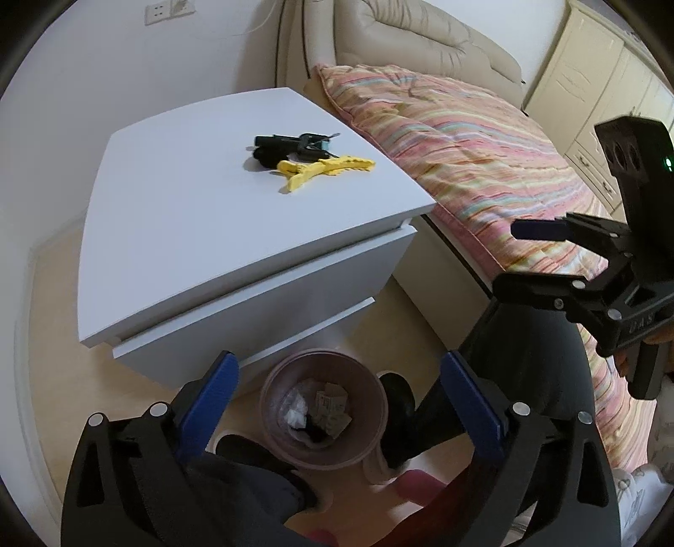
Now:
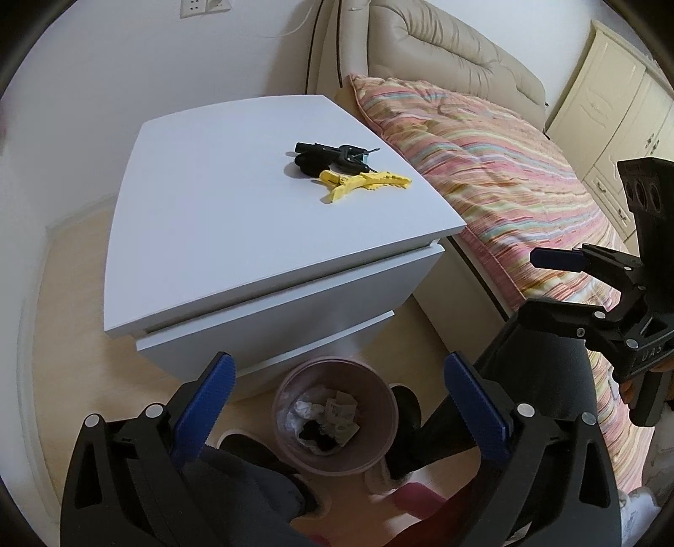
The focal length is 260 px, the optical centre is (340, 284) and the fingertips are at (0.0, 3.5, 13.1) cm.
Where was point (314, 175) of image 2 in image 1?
[272, 166]
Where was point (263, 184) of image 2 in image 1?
[224, 181]
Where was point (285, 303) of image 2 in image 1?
[257, 296]
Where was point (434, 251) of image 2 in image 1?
[406, 232]
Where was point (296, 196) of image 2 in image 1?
[258, 189]
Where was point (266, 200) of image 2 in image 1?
[227, 197]
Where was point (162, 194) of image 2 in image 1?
[129, 201]
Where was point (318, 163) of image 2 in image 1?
[276, 155]
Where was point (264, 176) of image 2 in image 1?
[225, 173]
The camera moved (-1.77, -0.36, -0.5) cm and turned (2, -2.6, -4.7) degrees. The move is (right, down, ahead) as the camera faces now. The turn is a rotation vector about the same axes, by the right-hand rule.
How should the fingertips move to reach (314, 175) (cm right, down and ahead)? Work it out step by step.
In image 1: (272, 166)
Lens distortion: too large to triangulate
Depth by eye ≈ 24.2 cm
Right of the camera ≈ -2.6 cm
Down from the camera ≈ -10.9 cm
From the fingertips = (right, down, depth) − fingertips = (-2.6, -10.9, 24.2) − (0.0, 3.5, 13.1) = (-2.6, -14.4, 11.1) cm
Between the fingers? no
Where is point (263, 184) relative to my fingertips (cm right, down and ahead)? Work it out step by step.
In image 1: (224, 181)
Lens distortion: too large to triangulate
Depth by eye ≈ 22.6 cm
Right of the camera ≈ -7.2 cm
Down from the camera ≈ -9.5 cm
From the fingertips = (right, down, depth) − fingertips = (-7.2, -9.5, 22.6) − (0.0, 3.5, 13.1) = (-7.2, -13.0, 9.5) cm
Between the fingers? no
